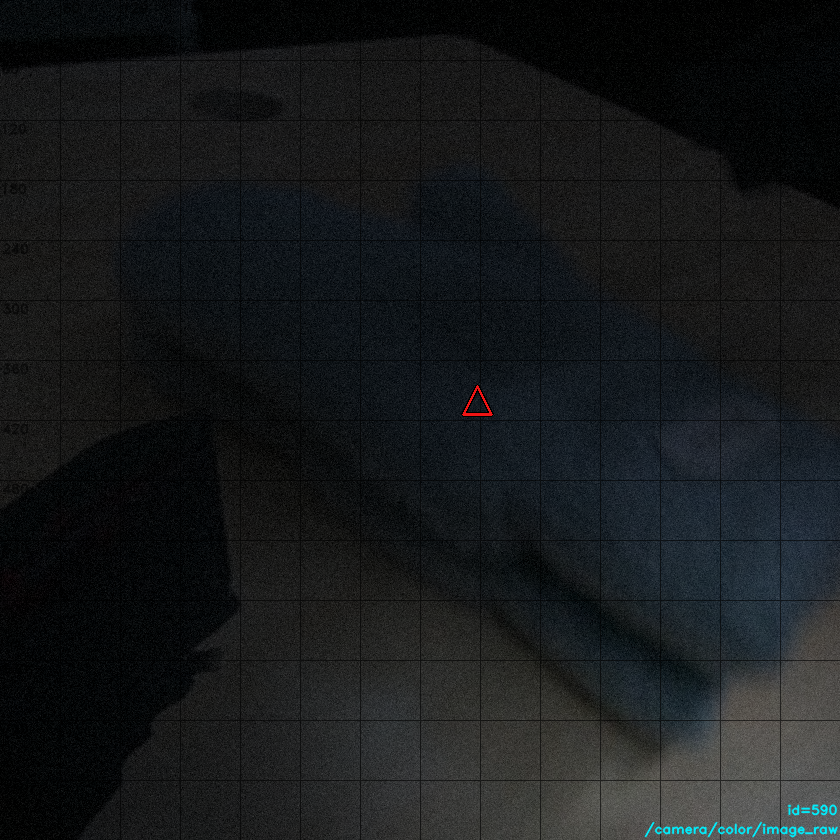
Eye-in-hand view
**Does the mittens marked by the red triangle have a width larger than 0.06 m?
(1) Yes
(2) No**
(1) Yes

